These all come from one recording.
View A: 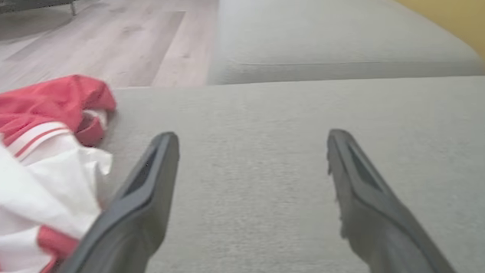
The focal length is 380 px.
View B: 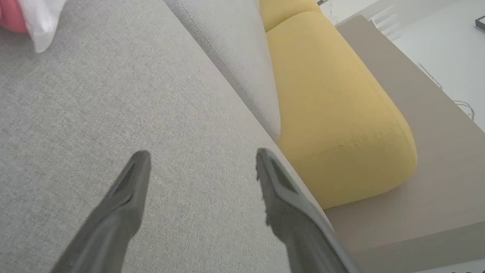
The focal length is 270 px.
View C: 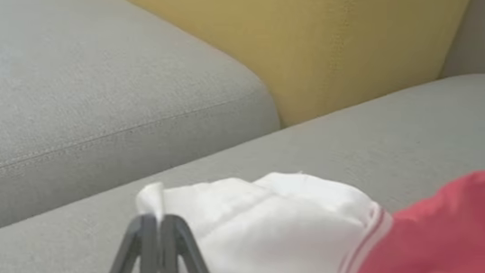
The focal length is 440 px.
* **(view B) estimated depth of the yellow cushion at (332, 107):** 0.92 meters
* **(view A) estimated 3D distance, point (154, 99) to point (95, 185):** 0.22 meters
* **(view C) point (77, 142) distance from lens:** 0.48 meters
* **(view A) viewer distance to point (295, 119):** 0.43 meters
